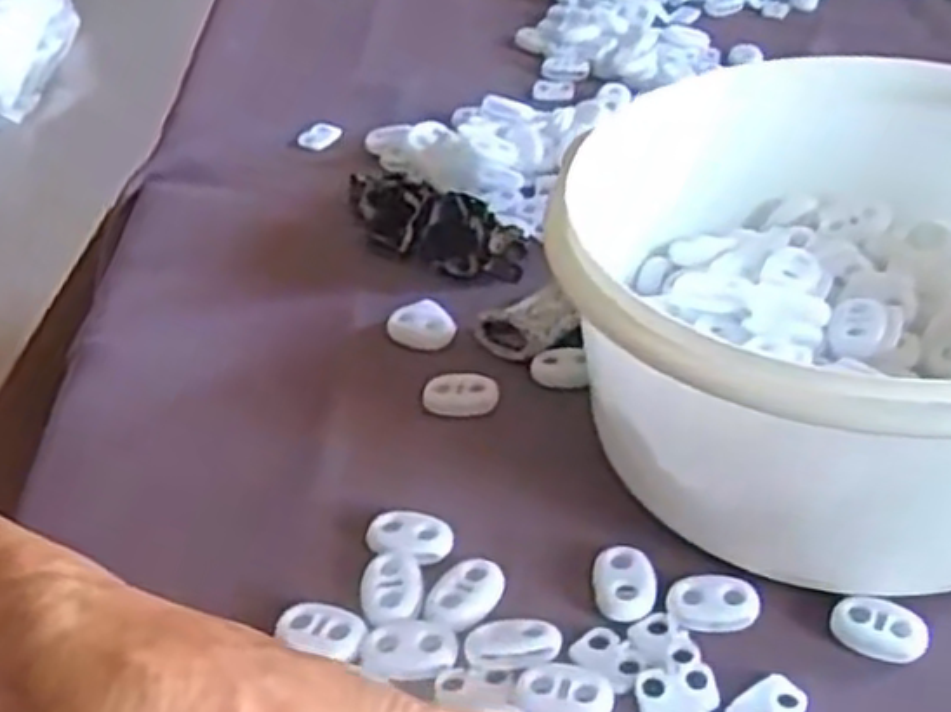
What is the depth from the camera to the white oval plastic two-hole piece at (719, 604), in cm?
26.3
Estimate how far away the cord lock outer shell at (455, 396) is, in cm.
32.5
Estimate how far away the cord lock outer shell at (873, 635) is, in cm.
25.6
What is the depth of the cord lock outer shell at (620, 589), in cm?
26.8
